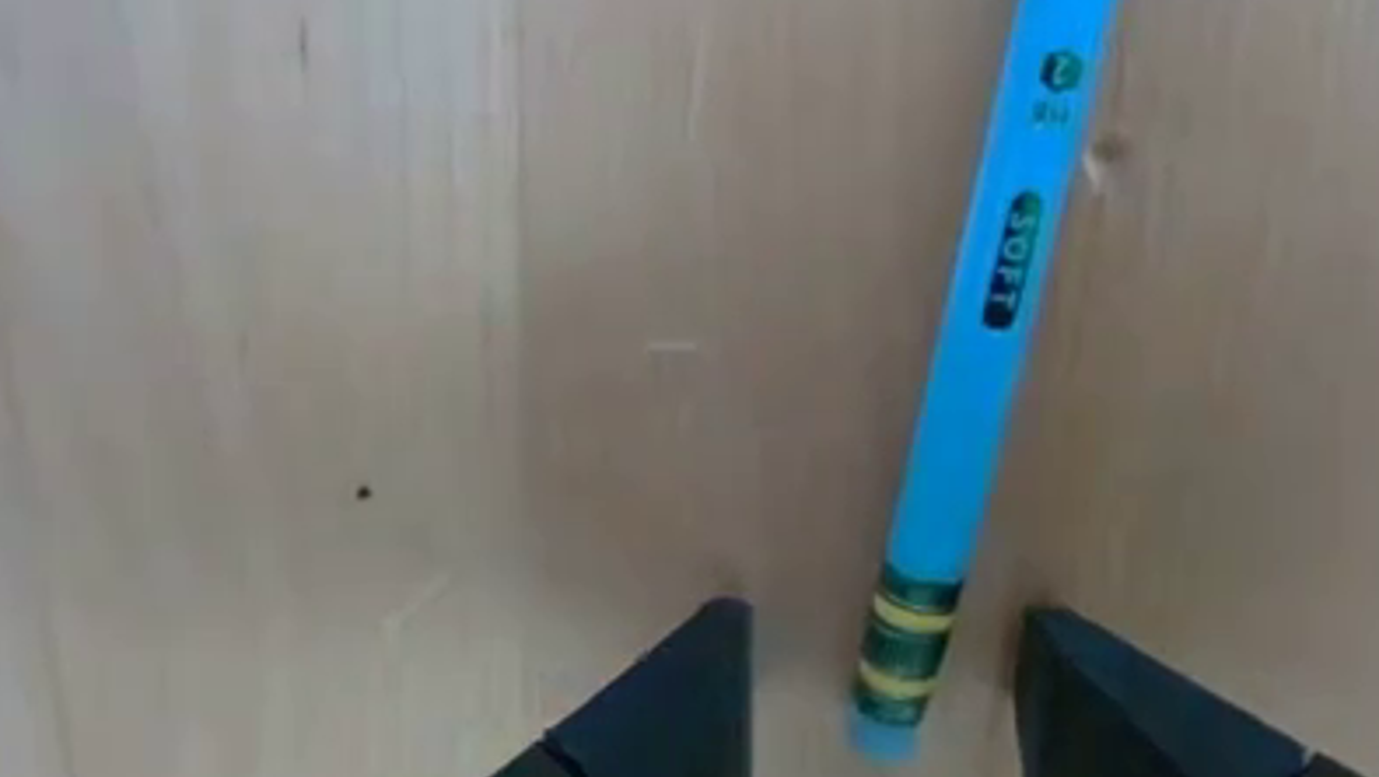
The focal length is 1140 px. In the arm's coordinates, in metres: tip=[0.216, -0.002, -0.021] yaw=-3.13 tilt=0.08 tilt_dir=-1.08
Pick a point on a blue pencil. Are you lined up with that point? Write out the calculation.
Blue pencil: at (1002, 239)
Where the gripper would land: (874, 660)
Offset right in the image ≈ 0.008 m
Offset up in the image ≈ 0.041 m
Image right, in the arm's axes = (cos(yaw), sin(yaw)) = (cos(-3.13), sin(-3.13)) = (-1.000, -0.012)
Image up, in the arm's axes = (-sin(yaw), cos(yaw)) = (0.012, -1.000)
Move = offset right × image right + offset up × image up = 0.008 × (-1.000, -0.012) + 0.041 × (0.012, -1.000) = (-0.008, -0.041) m
New position = tip + move = (0.216, -0.002) + (-0.008, -0.041) = (0.208, -0.043) m
Length of the move = √((-0.008)² + (-0.041)²) = 0.042 m
Lined up (within 0.02 m)? 0.042 ≥ 0.02, so no
